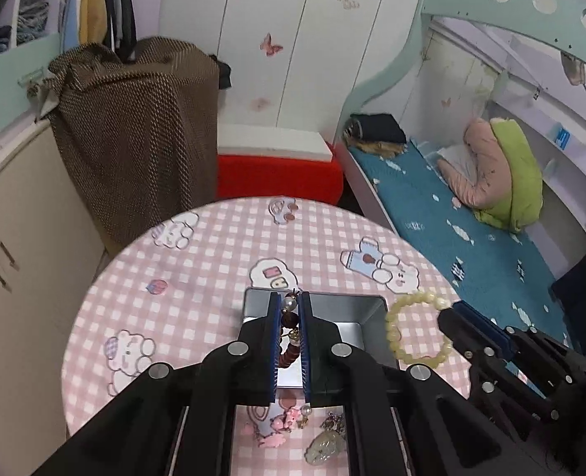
Between the pale green carved pendant at (x=324, y=447) and the surface at (x=153, y=373), the object deeper in the scene is the pale green carved pendant at (x=324, y=447).
Looking through the camera, the surface at (x=227, y=227) is about 14.9 in away.
From the viewpoint of this photo, the surface at (x=115, y=319) is 9.5 in away.
The distance from the camera to the surface at (x=429, y=254) is 33.8 in.
The actual distance between the pale green carved pendant at (x=324, y=447) and the surface at (x=115, y=319) is close to 10.7 in.
